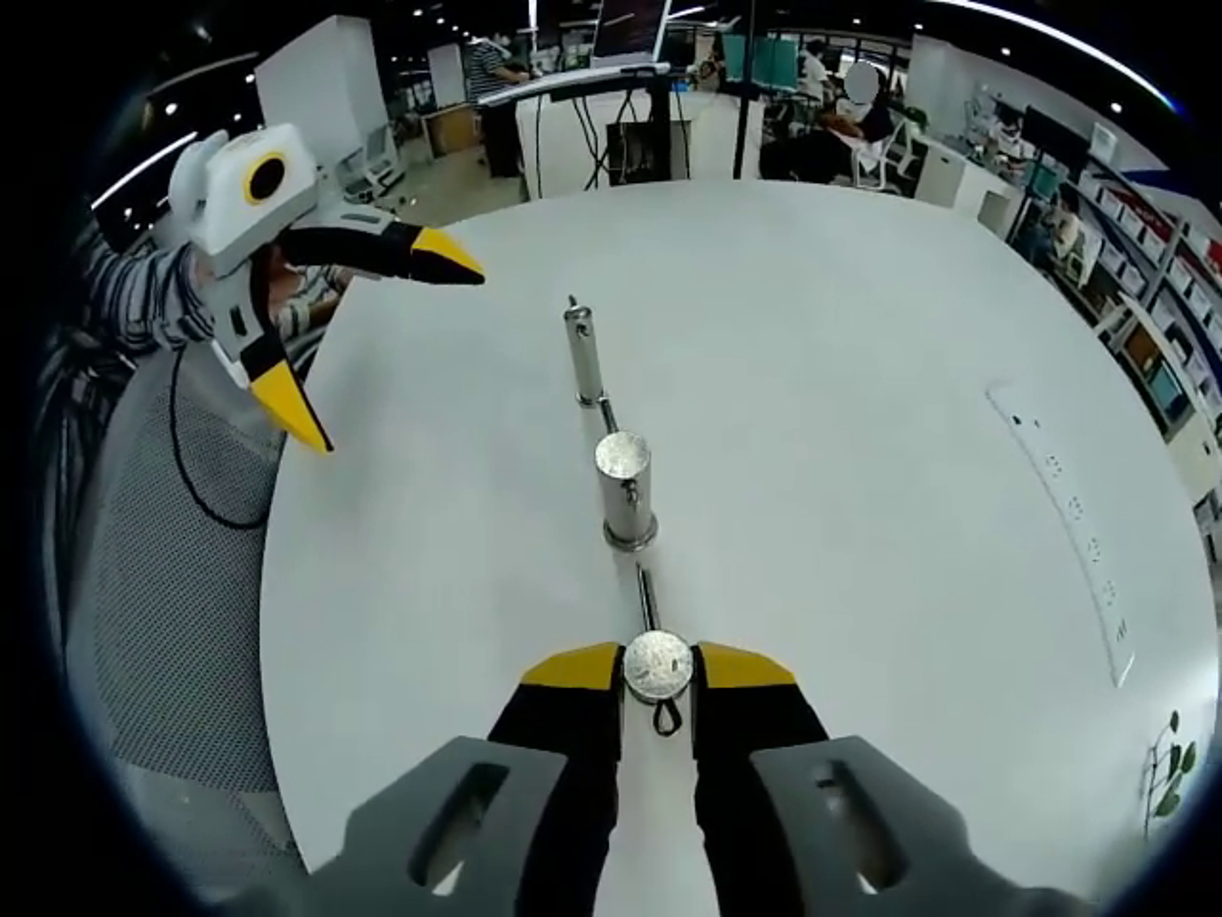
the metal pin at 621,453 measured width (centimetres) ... 1.8
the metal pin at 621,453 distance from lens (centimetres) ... 13.9
